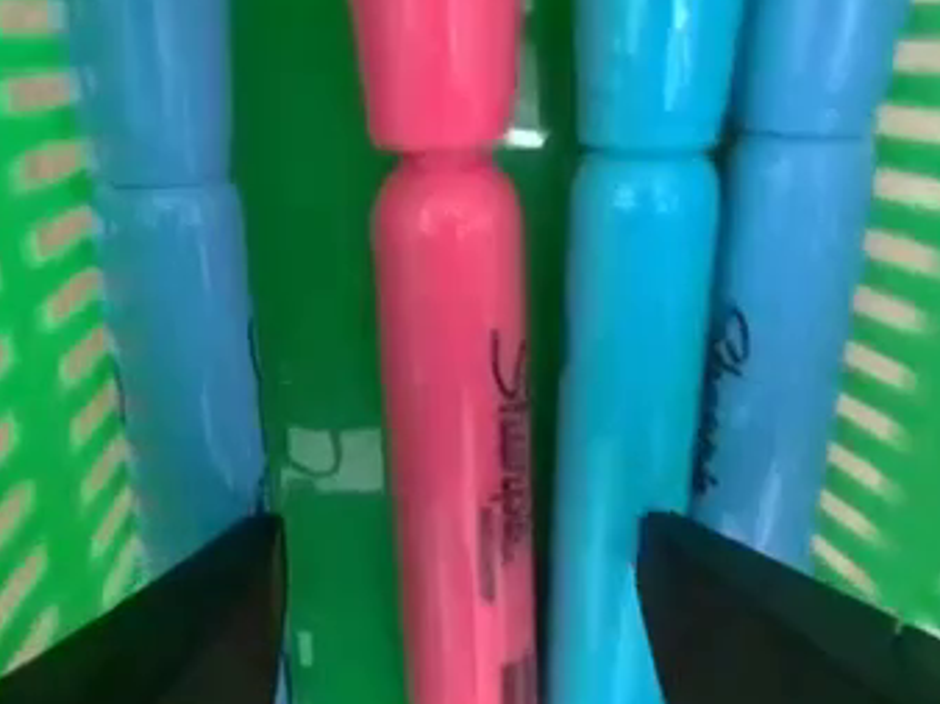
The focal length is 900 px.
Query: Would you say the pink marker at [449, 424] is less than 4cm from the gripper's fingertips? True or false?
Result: true
